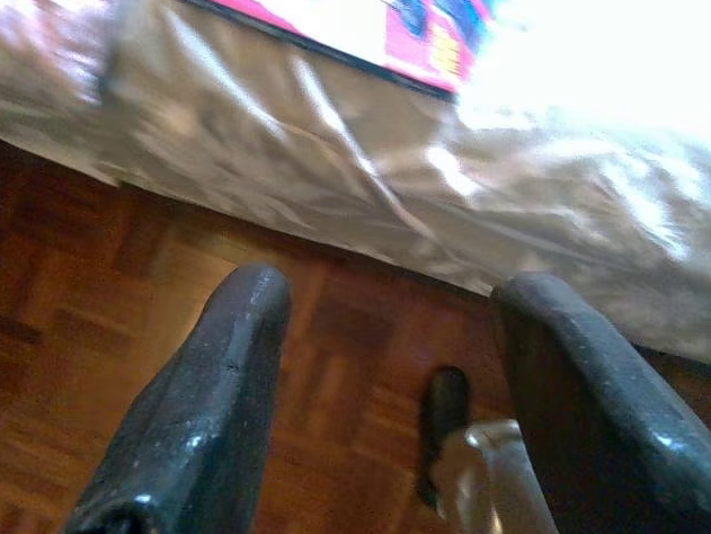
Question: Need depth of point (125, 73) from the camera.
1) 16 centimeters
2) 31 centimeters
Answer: 2) 31 centimeters

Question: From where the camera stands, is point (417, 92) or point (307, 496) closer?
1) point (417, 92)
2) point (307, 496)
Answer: 1) point (417, 92)

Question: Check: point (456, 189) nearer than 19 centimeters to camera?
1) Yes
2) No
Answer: 2) No

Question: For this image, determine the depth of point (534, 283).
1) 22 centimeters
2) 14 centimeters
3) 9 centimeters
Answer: 3) 9 centimeters

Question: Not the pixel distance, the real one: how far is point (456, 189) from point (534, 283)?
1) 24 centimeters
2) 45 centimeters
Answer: 1) 24 centimeters

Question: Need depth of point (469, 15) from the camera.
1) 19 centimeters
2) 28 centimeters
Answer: 2) 28 centimeters

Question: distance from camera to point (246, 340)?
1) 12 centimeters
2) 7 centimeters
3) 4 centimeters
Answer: 2) 7 centimeters

